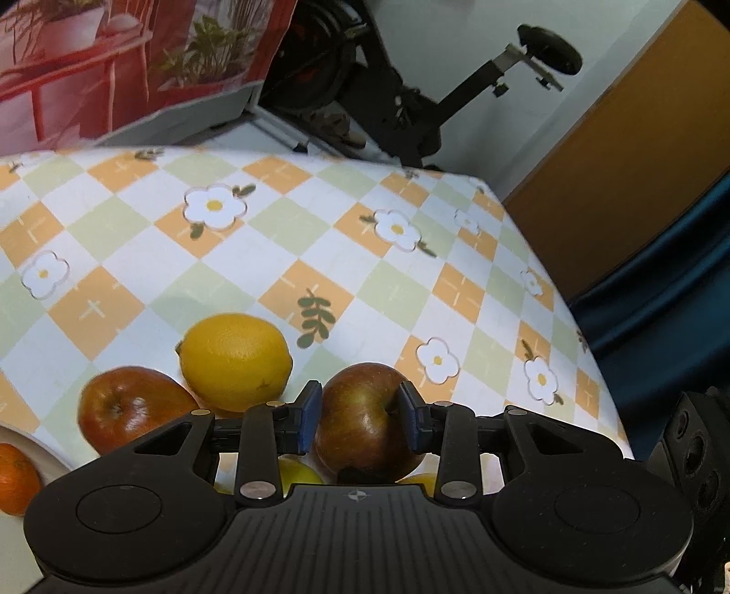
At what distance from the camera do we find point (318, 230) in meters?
0.30

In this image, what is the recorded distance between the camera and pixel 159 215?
239 mm

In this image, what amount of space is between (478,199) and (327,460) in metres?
0.44

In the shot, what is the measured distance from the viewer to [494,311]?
13.58 inches

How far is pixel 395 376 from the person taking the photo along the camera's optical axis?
166mm

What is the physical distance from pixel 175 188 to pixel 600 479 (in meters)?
0.33

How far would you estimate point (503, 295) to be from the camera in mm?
366

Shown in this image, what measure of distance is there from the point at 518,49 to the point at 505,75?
29.6cm

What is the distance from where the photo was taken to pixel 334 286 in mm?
275

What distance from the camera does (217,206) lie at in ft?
0.88

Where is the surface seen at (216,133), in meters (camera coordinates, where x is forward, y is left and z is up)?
(1.015, 0.500, 0.617)

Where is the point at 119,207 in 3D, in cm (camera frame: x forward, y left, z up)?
(22.5, 19.8, 8.4)

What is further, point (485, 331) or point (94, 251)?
point (485, 331)

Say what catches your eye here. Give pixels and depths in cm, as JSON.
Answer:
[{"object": "dark red apple", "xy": [365, 429], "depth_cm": 14.6}, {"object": "lemon", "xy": [235, 361], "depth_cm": 15.9}]

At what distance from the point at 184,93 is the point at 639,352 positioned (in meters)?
1.29

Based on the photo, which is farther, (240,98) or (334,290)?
(240,98)

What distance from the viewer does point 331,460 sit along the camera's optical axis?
15.2 centimetres
